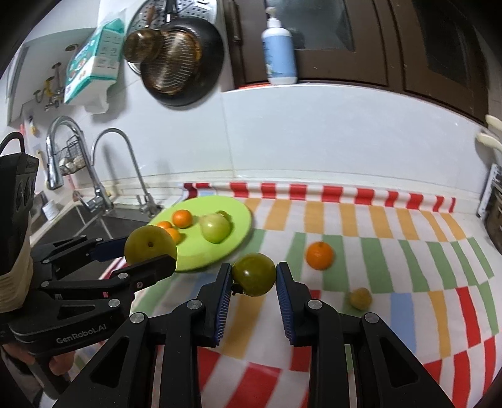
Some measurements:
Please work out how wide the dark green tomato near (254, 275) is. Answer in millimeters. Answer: 26 millimeters
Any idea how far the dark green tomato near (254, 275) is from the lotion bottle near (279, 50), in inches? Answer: 15.2 inches
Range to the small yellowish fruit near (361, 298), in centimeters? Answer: 18.6 centimeters
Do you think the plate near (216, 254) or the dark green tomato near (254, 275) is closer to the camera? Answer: the dark green tomato
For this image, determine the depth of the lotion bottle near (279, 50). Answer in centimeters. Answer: 26.6 centimeters
